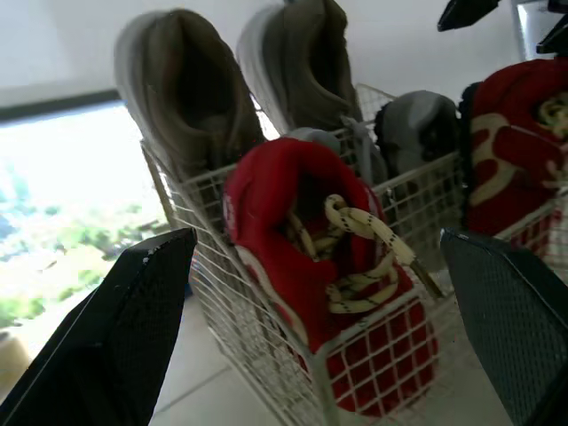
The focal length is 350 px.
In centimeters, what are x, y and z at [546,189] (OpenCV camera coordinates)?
(17.5, -1.5, 23.3)

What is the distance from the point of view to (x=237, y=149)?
0.865ft

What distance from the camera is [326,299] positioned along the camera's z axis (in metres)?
0.15

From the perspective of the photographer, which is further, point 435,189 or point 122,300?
point 435,189

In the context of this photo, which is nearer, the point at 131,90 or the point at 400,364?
the point at 400,364

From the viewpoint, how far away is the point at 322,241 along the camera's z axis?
163 millimetres

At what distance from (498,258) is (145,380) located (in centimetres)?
7.7

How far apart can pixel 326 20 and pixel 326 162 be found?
18.7cm

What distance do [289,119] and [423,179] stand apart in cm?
13.0

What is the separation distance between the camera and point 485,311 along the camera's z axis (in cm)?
8.0

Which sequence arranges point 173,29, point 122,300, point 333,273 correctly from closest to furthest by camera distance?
point 122,300, point 333,273, point 173,29

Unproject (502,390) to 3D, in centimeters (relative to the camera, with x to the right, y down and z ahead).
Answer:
(4.6, 3.8, 7.4)

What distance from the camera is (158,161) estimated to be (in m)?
0.27

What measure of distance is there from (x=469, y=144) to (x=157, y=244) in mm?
247

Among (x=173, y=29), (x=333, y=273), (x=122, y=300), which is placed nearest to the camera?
(x=122, y=300)

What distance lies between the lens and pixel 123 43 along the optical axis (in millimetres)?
272

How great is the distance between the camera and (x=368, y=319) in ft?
0.52

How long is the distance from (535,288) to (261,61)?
31.0 cm

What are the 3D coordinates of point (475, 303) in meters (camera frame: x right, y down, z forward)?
(0.046, 0.022, 0.084)

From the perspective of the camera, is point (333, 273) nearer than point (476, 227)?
Yes

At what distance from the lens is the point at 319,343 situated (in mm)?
156

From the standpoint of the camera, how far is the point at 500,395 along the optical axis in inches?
2.94

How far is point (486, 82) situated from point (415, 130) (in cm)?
5.8
